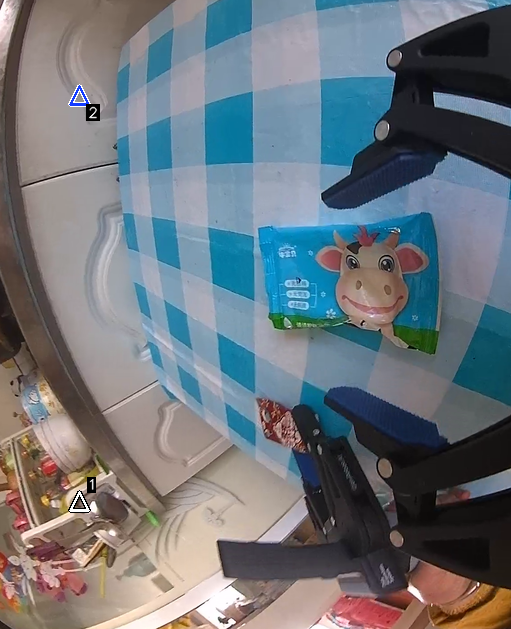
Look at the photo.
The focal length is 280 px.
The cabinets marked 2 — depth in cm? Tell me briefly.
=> The z-distance from the camera to the cabinets marked 2 is 23.6cm.
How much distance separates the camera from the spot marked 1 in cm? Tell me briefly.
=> The spot marked 1 sits 43.9cm from the camera.
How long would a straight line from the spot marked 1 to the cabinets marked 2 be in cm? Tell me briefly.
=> The segment joining the spot marked 1 and the cabinets marked 2 has a length of 80.3cm.
